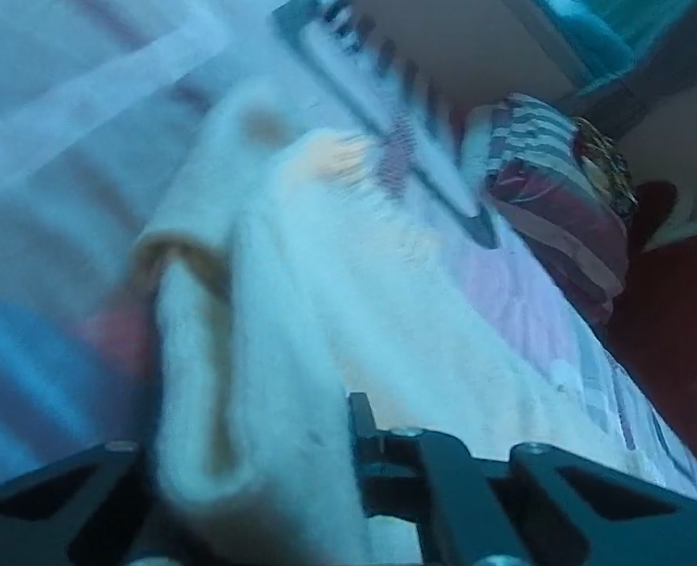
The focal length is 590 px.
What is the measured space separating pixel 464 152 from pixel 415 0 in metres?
0.601

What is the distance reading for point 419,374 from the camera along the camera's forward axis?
246 mm

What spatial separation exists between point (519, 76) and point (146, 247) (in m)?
1.983

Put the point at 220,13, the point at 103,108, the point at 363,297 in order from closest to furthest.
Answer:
the point at 103,108
the point at 363,297
the point at 220,13

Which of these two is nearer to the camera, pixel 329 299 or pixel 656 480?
pixel 329 299

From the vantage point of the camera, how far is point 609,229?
143.6 cm

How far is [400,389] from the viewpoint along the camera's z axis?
0.225 m

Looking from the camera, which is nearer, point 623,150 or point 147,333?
point 147,333

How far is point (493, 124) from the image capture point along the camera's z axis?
1.721m

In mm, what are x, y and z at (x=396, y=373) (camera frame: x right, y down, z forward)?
(19, 36, 230)

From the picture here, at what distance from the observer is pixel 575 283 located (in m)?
1.449

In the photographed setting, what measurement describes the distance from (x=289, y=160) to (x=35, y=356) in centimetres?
13.9

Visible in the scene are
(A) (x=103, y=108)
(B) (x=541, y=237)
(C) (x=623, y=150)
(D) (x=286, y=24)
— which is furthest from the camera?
(C) (x=623, y=150)

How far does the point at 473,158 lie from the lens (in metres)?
1.575

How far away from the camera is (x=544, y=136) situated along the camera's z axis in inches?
61.80

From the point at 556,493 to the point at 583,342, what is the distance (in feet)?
1.596

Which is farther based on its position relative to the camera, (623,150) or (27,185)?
(623,150)

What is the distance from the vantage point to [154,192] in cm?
20.6

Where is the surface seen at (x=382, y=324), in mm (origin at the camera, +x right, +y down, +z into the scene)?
(14, 17, 246)

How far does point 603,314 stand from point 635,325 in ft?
0.636

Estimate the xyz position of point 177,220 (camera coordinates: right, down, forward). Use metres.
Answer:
(-0.053, -0.019, 0.178)

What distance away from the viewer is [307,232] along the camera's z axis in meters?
0.232

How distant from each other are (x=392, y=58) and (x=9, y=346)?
5.767 ft
